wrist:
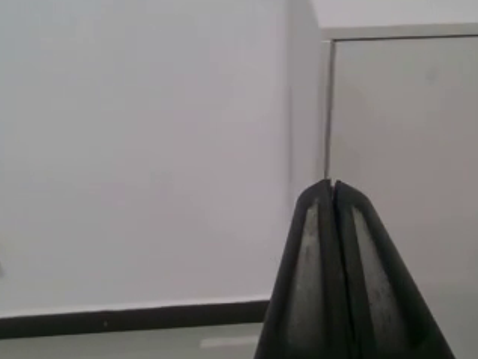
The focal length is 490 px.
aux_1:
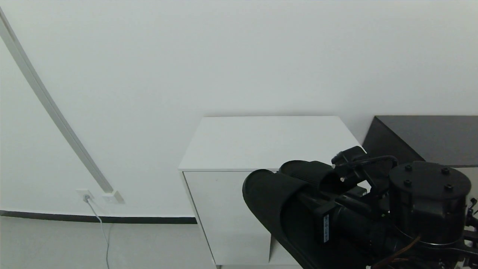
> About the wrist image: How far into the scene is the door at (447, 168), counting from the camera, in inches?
Somewhere near 20.2 inches.
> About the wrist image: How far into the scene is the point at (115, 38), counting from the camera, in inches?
I'd say 29.1 inches.
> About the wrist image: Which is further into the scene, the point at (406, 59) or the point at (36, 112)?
The point at (36, 112) is further.
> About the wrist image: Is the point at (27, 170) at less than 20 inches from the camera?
no
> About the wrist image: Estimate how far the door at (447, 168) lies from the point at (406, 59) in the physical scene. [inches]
Roughly 5.7 inches.
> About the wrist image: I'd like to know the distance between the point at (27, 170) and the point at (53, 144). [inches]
About 3.0 inches, straight-line.
